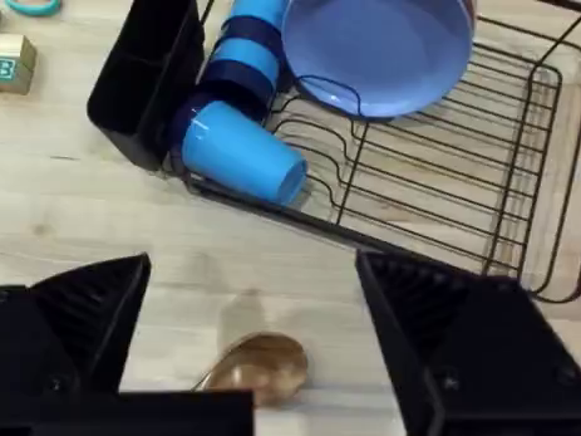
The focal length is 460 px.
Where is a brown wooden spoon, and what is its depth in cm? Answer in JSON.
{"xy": [261, 365], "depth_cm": 43.5}
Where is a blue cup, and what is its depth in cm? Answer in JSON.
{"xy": [231, 150], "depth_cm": 41.1}
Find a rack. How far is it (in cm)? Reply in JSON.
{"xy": [439, 186], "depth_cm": 50.6}
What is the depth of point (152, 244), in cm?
49.3
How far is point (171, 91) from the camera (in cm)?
42.2
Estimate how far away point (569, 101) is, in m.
0.529
